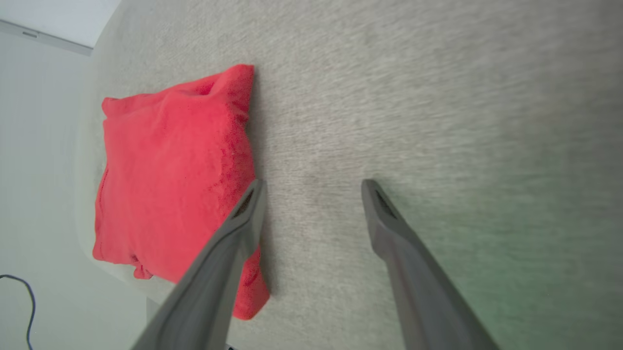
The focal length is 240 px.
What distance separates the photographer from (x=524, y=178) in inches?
3.04

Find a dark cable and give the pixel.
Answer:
[33, 303]

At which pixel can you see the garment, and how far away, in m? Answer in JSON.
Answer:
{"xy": [170, 170], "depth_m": 0.152}

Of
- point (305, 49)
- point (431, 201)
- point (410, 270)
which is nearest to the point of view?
point (410, 270)

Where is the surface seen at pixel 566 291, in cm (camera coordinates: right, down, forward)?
(8.3, 3.9, 7.2)

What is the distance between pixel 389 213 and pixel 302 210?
0.053 meters

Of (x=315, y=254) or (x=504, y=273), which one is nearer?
(x=504, y=273)

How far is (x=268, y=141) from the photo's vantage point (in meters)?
0.139

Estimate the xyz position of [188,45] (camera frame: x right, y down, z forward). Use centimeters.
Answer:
(-10.3, -10.6, 19.7)

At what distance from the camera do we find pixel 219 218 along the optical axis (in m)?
0.130

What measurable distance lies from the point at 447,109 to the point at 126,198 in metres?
0.234

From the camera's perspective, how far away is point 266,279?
0.489 feet

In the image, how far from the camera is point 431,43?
3.58 inches

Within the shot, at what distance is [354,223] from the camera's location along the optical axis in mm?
112

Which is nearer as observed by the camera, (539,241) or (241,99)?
(539,241)

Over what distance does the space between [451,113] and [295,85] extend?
77 mm

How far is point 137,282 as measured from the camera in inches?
11.15

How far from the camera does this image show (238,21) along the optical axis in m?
0.158

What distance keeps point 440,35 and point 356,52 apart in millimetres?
34
